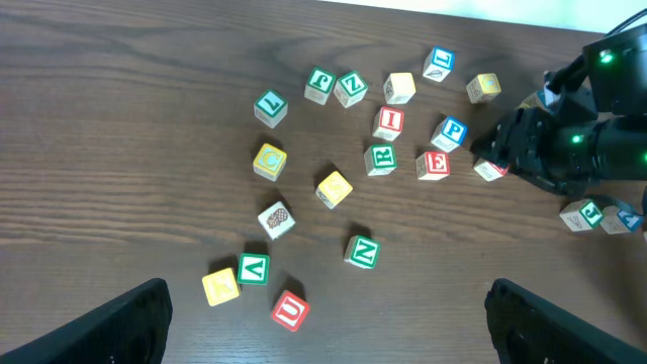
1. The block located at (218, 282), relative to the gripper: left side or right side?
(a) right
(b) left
b
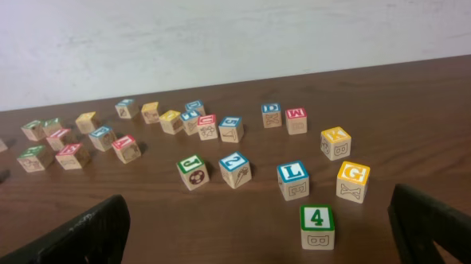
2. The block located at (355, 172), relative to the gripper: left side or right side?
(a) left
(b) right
b
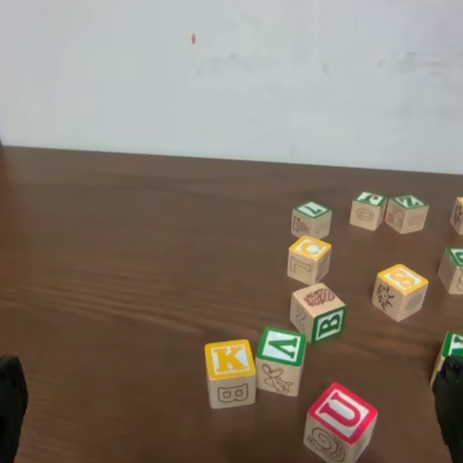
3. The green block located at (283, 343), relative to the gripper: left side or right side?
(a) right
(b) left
a
